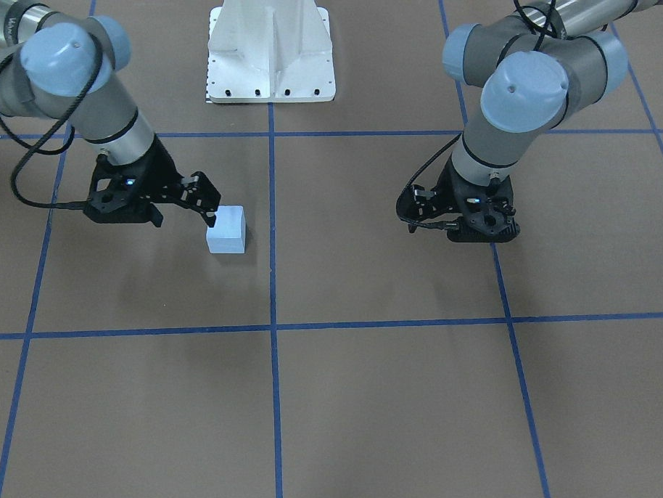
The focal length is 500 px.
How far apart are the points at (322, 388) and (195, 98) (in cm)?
63.5
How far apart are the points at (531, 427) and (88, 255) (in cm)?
78.5
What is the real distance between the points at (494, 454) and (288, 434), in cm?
31.5
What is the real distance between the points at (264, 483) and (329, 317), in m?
0.276
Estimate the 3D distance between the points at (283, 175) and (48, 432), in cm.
58.3
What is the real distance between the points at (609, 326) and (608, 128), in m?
0.443
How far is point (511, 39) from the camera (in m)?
0.616
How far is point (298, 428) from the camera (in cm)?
77.1
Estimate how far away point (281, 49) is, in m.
0.986
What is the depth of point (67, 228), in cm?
88.7
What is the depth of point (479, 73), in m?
0.648
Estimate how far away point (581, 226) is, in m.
0.944
